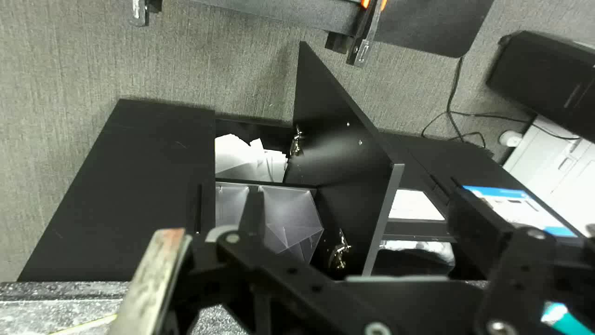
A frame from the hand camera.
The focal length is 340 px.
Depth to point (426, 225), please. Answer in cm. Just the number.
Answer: 97.3
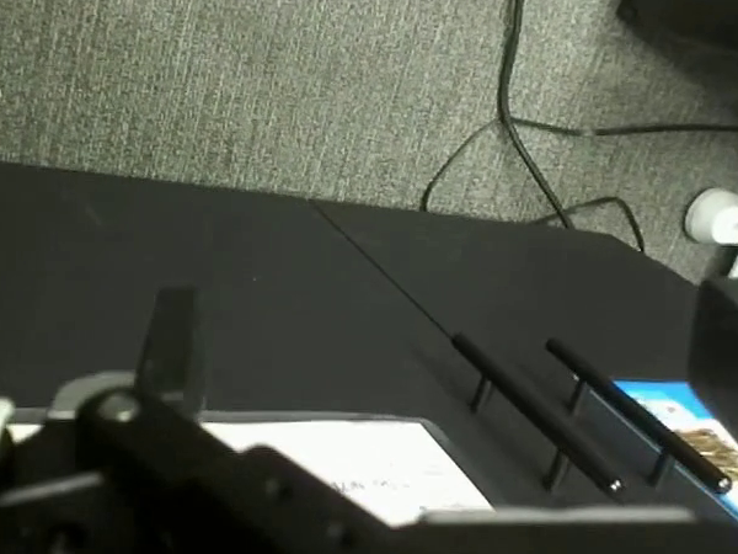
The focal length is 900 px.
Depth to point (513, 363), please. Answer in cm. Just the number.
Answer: 70.5
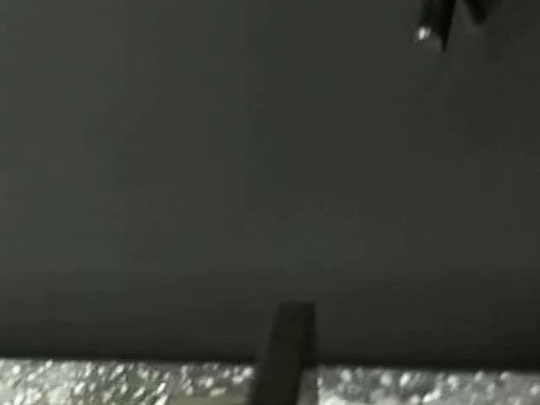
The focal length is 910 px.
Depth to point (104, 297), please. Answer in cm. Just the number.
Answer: 31.0
